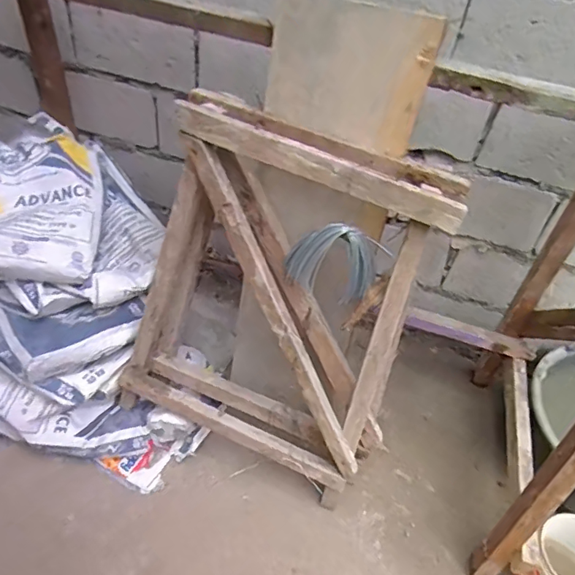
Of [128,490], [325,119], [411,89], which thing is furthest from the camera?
[128,490]

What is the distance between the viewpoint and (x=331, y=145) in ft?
3.27

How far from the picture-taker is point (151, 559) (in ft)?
3.99

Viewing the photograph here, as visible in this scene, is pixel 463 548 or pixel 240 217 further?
pixel 463 548

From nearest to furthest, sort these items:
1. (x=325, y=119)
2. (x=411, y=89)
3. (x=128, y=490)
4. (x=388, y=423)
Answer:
(x=411, y=89) < (x=325, y=119) < (x=128, y=490) < (x=388, y=423)

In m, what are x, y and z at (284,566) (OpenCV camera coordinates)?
(-0.008, 0.698, 1.227)

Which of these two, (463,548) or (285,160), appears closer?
(285,160)

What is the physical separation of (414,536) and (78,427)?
957mm

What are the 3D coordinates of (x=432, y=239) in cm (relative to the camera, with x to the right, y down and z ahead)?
(47.0, -15.4, 159.1)

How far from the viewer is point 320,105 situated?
1032 mm

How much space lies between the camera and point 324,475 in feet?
4.08

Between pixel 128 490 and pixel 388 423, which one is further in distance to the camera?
pixel 388 423

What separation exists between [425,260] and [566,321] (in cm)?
48.3

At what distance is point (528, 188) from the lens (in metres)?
1.42

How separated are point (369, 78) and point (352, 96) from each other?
1.91 inches

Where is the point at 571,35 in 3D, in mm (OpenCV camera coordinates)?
(680, -604, 1177)

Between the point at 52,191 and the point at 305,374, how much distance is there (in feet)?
2.90

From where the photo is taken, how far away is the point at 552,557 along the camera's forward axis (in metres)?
1.25

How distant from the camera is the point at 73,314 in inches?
53.02

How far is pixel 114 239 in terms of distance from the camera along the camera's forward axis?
142.5cm

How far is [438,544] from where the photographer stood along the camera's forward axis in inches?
51.92

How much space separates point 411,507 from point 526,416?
0.43 m

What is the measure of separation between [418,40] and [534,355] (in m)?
1.11
